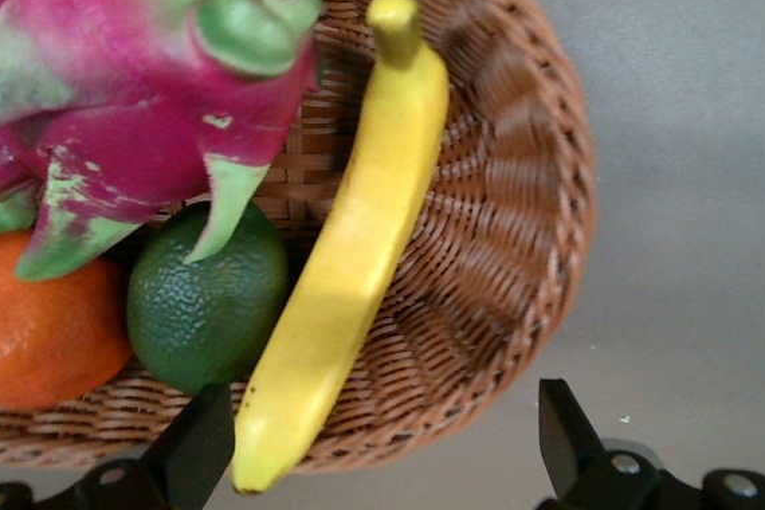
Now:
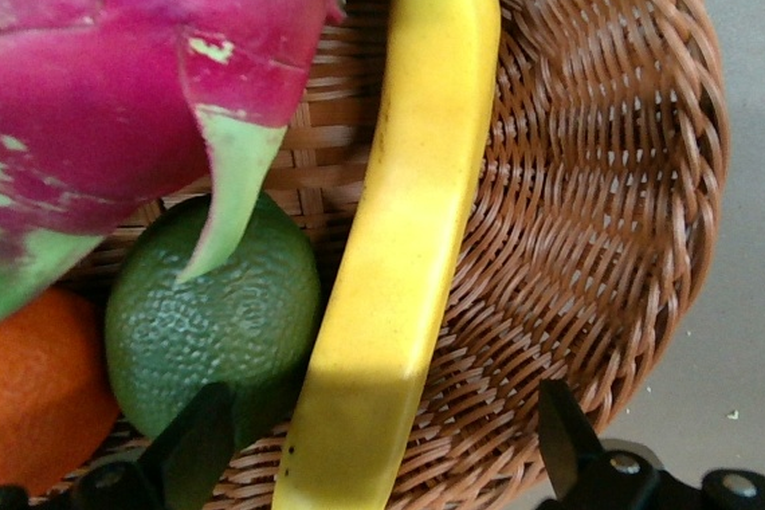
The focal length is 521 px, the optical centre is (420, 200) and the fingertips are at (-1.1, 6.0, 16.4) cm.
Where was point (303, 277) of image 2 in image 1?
[272, 273]
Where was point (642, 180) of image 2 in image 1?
[537, 225]
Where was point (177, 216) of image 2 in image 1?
[189, 216]
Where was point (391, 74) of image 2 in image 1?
[360, 132]
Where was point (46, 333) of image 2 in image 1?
[88, 288]
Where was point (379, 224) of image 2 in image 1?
[338, 239]
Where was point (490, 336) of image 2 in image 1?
[422, 328]
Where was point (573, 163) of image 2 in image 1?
[498, 204]
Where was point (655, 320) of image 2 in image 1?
[530, 331]
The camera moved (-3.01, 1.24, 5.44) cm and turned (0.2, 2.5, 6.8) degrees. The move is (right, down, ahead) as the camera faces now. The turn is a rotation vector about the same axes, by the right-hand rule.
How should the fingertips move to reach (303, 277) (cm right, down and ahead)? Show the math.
Match in image 1: (272, 273)
Lens distortion: small
Without the rotation = (272, 273) rotated by (-0.2, -2.5, -6.8) degrees = (257, 294)
Disparity in x = 257 − 303 = -46 px
Pixels from centre = 257 − 420 = -163 px
Depth = (focal length × move right − pixels from centre × move ahead) ÷ disparity = (521 × (-3.01) − (-163) × 5.44) ÷ (-46) = (-1568.21 − (-886.72)) ÷ (-46) = -681.49 ÷ (-46) = 14.8 cm
Right of the camera = (x − centre x) × depth ÷ focal length = (303 − 420) × 14.8 ÷ 521 = -3.3 cm
Down from the camera = (y − centre y) × depth ÷ focal length = (277 − 200) × 14.8 ÷ 521 = 2.2 cm
Offset = (right, down, depth) − fingertips = (-3.3, 2.2, 14.8) − (-1.1, 6.0, 16.4) = (-2.2, -3.8, -1.6) cm
Would the fingertips close on that exact spot? no
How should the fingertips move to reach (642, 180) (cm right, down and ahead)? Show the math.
Match in image 1: (537, 225)
Lens distortion: small
Without the rotation = (537, 225) rotated by (-0.2, -2.5, -6.8) degrees = (516, 214)
Disparity in x = 516 − 642 = -126 px
Pixels from centre = 516 − 420 = 96 px
Depth = (focal length × move right − pixels from centre × move ahead) ÷ disparity = (521 × (-3.01) − 96 × 5.44) ÷ (-126) = (-1568.21 − 522.24) ÷ (-126) = -2090.45 ÷ (-126) = 16.6 cm
Right of the camera = (x − centre x) × depth ÷ focal length = (642 − 420) × 16.6 ÷ 521 = 7.1 cm
Down from the camera = (y − centre y) × depth ÷ focal length = (180 − 200) × 16.6 ÷ 521 = -0.6 cm
Offset = (right, down, depth) − fingertips = (7.1, -0.6, 16.6) − (-1.1, 6.0, 16.4) = (8.2, -6.6, 0.2) cm
Would the fingertips close on that exact spot? no
